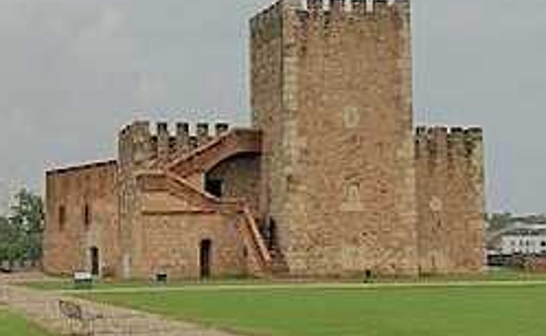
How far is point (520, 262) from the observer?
60710 millimetres

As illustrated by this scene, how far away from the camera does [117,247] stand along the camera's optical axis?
5135 centimetres

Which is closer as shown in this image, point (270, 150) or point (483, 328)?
point (483, 328)

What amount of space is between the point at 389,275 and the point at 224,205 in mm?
6575

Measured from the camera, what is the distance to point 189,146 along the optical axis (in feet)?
171

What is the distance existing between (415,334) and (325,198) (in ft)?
95.6

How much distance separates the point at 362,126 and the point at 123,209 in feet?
30.9

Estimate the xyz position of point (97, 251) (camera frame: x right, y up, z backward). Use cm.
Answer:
(-696, -330, -5371)

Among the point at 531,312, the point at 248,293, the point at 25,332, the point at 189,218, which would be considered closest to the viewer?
the point at 25,332

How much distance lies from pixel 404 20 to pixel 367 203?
7.00m

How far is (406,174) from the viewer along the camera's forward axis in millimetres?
51038

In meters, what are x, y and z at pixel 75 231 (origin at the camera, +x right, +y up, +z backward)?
(-8.31, -2.68, -57.02)

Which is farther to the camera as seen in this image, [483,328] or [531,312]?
[531,312]

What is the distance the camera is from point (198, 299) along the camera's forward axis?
3238cm

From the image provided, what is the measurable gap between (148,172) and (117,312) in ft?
70.8

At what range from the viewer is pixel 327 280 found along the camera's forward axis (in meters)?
46.5

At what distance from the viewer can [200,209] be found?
48884 mm

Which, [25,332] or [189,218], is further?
[189,218]

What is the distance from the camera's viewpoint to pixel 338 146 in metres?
50.2

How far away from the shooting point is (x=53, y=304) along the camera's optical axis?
102ft

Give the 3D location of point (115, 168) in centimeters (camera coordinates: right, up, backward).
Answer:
(-611, 0, -5232)

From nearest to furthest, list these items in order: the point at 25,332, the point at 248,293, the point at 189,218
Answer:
the point at 25,332 → the point at 248,293 → the point at 189,218

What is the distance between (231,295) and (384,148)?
17.6m
